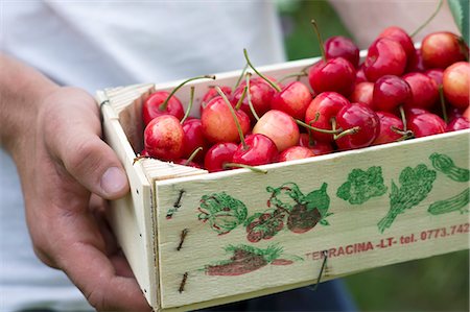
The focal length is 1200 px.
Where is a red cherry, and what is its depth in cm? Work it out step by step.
Pixel: (324, 113)
Opposite edges: (314, 138), (333, 92)
Size in pixels = √((333 - 314)² + (138 - 92)²) = 50 px
Real size ≈ 2.5 cm
Depth = focal length · real size / size in pixels = 1200 · 2.5 / 50 = 60.0 cm
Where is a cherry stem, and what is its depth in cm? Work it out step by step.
Pixel: (233, 116)
Opposite edges: (217, 86), (247, 148)
Size in pixels = √((247 - 217)² + (148 - 86)²) = 69 px
Real size ≈ 3.4 cm
Depth = focal length · real size / size in pixels = 1200 · 3.4 / 69 = 59.1 cm
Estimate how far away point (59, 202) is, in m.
0.630
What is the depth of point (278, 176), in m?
0.562
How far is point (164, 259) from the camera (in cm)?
56.2
